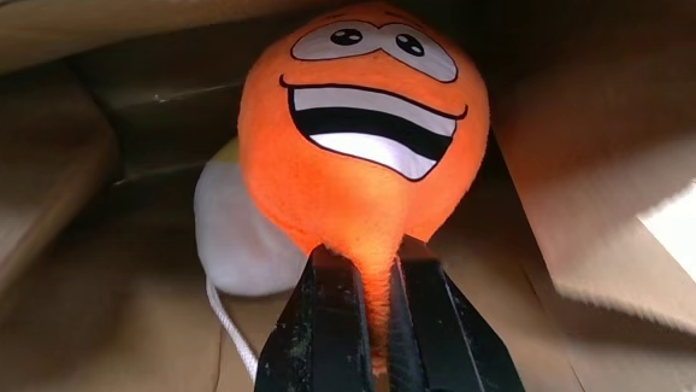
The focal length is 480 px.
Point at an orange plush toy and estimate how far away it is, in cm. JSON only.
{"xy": [364, 112], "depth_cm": 9.6}
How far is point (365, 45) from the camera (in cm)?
10.9
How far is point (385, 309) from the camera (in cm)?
8.1
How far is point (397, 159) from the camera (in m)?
0.091
